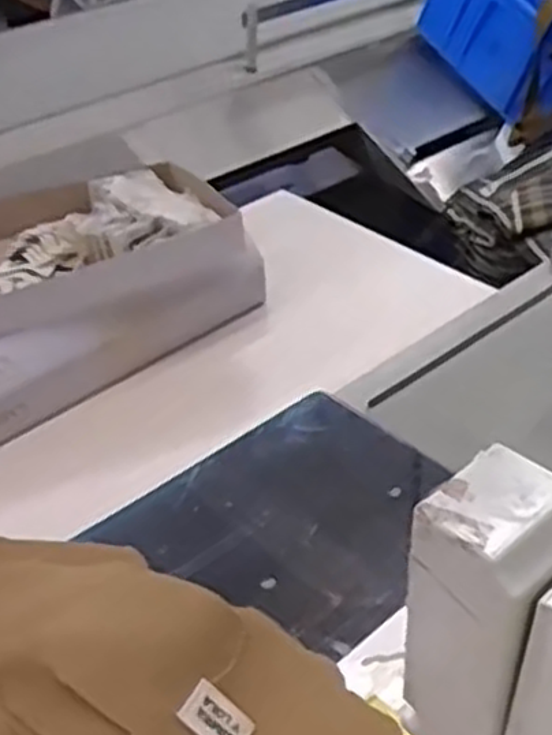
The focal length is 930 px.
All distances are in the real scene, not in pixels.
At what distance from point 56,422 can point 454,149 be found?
37.90 inches

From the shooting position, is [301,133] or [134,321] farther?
[301,133]

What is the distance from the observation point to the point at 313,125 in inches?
58.34

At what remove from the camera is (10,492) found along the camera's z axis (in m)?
0.680

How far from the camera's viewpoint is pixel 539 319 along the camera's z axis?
2.764 feet

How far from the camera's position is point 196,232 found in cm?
78.4

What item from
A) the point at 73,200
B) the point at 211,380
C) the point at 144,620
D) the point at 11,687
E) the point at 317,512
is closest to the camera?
the point at 11,687

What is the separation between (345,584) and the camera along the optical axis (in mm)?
580

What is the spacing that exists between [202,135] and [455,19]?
0.475 m

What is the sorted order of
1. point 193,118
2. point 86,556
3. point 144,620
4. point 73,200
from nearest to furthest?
point 144,620
point 86,556
point 73,200
point 193,118

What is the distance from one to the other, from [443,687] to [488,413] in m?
0.493

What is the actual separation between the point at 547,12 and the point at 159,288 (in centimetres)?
93.3

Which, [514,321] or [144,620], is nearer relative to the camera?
[144,620]

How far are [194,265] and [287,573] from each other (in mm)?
303

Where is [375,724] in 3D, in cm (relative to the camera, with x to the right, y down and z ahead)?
(5.5, 19.8, 50.0)

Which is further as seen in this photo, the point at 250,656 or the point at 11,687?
the point at 250,656

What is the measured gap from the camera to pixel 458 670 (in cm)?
31.0

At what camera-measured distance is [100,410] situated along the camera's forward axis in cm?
74.2

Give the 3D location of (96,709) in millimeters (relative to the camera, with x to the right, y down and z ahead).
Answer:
(-90, 170, 449)

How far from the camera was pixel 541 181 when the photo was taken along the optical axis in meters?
1.063

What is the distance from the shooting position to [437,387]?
77.9 centimetres

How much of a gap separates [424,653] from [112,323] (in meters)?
0.497

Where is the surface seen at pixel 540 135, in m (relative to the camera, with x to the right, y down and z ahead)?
(0.399, -0.348, 1.429)
